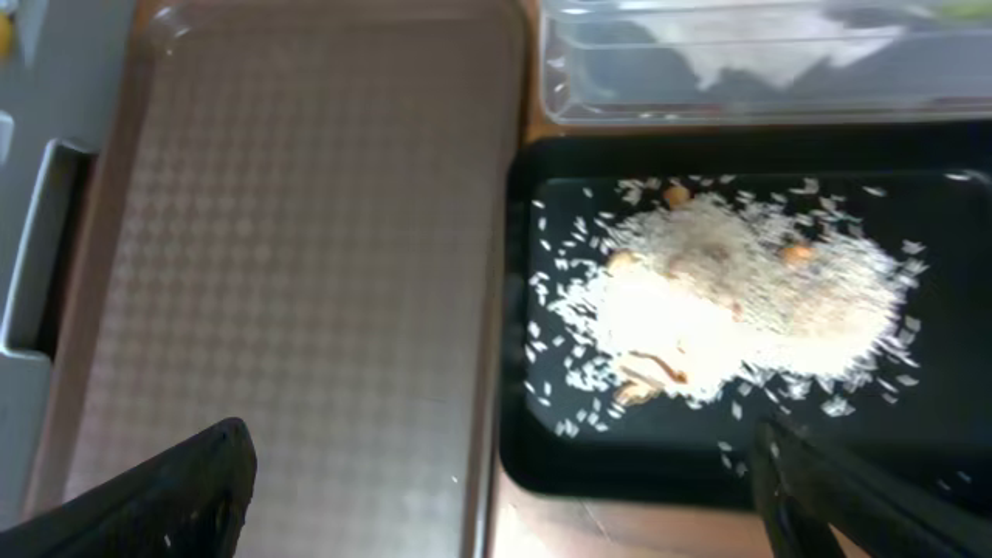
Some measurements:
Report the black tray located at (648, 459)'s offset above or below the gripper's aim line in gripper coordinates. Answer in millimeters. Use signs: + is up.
-132
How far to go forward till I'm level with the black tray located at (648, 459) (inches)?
5.3
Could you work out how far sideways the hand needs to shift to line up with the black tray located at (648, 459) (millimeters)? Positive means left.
-85
